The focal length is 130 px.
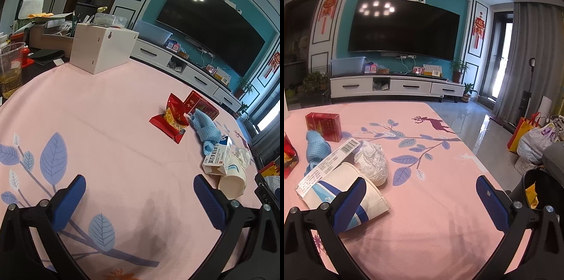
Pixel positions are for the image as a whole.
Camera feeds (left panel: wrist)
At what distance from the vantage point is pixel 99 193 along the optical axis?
0.445ft

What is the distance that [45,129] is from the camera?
0.501ft

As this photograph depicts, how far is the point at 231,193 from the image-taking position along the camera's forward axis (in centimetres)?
19.1

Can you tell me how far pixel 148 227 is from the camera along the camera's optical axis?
0.426ft

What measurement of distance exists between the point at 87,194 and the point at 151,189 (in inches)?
3.19

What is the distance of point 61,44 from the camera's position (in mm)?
266

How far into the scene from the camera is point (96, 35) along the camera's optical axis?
0.211 meters

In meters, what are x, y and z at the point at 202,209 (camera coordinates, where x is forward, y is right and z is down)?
(0.172, 0.099, 0.109)

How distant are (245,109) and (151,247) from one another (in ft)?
9.815

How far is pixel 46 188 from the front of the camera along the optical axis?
0.112 m

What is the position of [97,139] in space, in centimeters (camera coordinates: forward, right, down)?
(17.9, -5.9, 0.0)

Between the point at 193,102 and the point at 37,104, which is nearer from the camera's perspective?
the point at 37,104

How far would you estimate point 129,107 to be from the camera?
252mm

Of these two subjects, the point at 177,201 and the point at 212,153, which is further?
the point at 212,153

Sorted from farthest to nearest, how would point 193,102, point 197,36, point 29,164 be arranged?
point 197,36 → point 193,102 → point 29,164

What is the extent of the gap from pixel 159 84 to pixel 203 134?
0.213 meters

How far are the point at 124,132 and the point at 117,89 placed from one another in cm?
12.3
